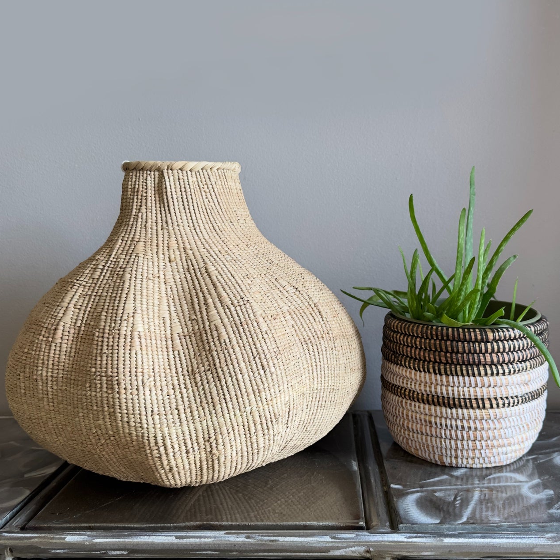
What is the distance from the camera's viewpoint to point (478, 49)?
770mm

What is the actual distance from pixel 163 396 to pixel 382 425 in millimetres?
366

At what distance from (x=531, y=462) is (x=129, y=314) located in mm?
468

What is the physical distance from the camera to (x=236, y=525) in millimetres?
502

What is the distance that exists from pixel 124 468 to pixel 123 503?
44 millimetres

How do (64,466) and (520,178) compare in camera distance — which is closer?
(64,466)

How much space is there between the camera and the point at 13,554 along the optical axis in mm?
496

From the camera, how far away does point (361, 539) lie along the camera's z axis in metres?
0.48

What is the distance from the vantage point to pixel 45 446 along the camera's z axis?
57 cm

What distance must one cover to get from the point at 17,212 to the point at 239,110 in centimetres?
36

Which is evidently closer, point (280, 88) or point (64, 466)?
point (64, 466)

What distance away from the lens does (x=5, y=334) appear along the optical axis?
84 centimetres

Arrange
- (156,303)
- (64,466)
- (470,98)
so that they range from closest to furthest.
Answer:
1. (156,303)
2. (64,466)
3. (470,98)

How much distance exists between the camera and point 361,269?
811 mm

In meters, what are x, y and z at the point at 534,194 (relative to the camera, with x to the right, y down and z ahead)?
(0.36, -0.12, 0.79)

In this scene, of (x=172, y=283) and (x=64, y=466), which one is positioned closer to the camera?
(x=172, y=283)

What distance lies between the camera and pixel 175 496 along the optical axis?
56 cm

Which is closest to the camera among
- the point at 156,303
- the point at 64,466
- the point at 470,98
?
the point at 156,303

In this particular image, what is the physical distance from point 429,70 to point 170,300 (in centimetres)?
50

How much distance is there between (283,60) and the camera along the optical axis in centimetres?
78

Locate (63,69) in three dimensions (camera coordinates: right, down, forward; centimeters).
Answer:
(-31, -30, 79)

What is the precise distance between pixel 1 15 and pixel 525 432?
34.3 inches

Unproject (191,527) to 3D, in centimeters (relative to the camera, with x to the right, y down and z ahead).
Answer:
(-8, 23, 50)
